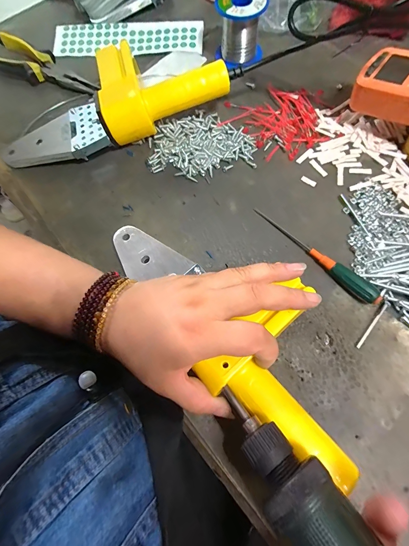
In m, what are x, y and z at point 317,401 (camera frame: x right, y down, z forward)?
(0.097, 0.111, 0.235)

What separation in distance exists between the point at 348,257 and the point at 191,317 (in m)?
0.191

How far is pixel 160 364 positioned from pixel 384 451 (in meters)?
0.199

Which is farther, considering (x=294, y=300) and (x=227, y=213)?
(x=227, y=213)

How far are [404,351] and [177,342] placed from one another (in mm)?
210

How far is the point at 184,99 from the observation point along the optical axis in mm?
310

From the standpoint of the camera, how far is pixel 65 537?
13.6 cm

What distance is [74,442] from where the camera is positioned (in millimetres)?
170

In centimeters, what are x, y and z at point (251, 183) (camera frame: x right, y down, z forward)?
(5.5, -10.4, 31.8)

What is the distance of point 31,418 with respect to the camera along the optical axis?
16.3 cm

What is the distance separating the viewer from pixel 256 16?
33.3 cm

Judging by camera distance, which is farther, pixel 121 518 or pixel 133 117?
pixel 133 117

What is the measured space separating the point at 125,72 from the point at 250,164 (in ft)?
0.562

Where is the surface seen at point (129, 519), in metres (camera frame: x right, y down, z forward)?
(-0.044, 0.144, 0.159)

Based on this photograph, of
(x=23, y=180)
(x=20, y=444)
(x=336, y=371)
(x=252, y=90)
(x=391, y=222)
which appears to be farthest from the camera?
(x=252, y=90)

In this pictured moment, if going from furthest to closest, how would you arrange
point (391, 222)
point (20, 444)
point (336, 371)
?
point (391, 222)
point (336, 371)
point (20, 444)

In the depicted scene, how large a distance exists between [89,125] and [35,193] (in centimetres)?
10.2

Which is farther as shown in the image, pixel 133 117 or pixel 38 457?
pixel 133 117

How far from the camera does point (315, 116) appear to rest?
34.2cm

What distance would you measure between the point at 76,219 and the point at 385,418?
0.355m

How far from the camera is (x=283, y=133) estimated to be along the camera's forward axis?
33.3 centimetres

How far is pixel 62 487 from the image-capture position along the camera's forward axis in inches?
6.11

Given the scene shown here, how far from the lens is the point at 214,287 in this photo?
20.4 centimetres
